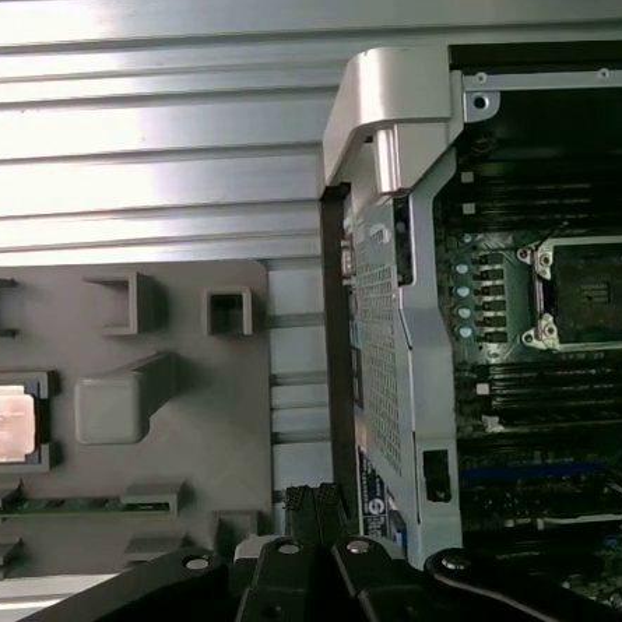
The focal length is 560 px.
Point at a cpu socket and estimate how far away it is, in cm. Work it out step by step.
Position in the image: (593, 304)
Endpoints: (588, 237), (594, 348)
Size in pixels = sqrt((594 - 588)**2 + (348 - 237)**2) = 111 px
Real size ~ 7.4 cm
Depth = focal length * real size / size in pixels = 560 * 7.4 / 111 = 37.3 cm
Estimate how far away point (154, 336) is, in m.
0.376
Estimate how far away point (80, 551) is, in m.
0.372
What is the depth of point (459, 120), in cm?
22.0
